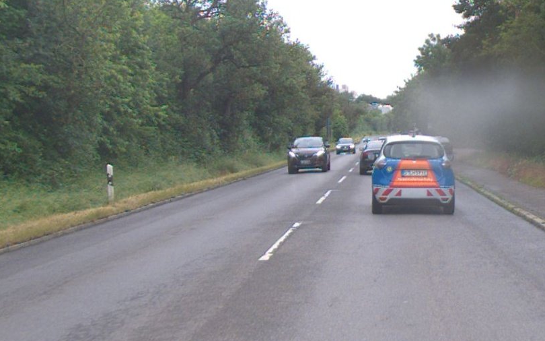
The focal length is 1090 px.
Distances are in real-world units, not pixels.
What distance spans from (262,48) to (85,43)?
22.7 metres

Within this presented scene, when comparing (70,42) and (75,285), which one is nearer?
(75,285)

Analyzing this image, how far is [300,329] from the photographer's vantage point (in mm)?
8795

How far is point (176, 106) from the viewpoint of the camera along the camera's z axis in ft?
169

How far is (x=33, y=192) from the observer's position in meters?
29.7

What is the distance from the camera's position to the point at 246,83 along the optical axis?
219 feet

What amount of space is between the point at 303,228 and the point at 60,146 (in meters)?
15.1

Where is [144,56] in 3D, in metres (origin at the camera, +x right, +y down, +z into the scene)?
(-4.83, -4.15, 42.24)

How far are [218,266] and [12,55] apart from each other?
17.6 m

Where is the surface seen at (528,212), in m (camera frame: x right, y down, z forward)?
(4.95, 0.79, 20.71)

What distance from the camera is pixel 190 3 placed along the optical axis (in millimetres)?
54435

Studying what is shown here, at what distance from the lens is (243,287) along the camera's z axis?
11.3 metres

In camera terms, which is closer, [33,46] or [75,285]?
[75,285]

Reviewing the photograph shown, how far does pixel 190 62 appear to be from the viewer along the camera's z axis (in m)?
51.4

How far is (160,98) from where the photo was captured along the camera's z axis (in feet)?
166

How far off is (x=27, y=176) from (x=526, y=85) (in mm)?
27159

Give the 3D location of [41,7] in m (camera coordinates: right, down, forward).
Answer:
(-6.40, -4.34, 31.41)

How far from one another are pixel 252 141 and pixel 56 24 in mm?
45328

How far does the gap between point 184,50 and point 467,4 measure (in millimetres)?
17705

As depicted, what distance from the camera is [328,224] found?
19235 millimetres
